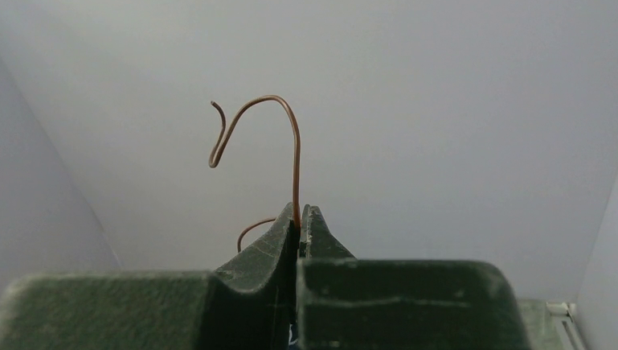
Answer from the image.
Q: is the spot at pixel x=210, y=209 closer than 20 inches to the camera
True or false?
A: false
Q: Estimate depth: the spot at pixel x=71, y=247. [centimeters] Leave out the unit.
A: 91.1
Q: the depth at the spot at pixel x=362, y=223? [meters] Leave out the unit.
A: 0.767
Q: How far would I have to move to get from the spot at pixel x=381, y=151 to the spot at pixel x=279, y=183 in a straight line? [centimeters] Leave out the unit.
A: 23.5
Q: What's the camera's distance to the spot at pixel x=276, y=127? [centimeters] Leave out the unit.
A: 69.7
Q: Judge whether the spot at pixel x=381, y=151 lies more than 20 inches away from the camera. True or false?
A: true
